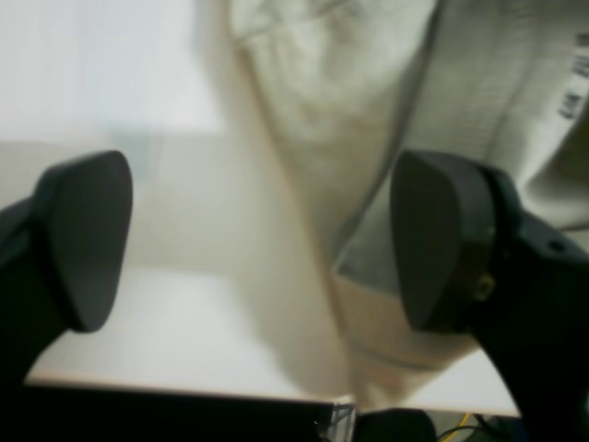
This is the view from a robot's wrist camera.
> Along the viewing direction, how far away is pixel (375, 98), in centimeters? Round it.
13 centimeters
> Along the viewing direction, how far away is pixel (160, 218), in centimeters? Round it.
13 centimeters
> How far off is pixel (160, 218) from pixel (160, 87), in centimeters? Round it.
4 centimeters
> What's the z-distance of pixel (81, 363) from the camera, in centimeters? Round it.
13 centimeters
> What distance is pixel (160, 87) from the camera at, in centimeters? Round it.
13 centimeters
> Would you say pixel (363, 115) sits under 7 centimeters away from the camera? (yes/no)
no
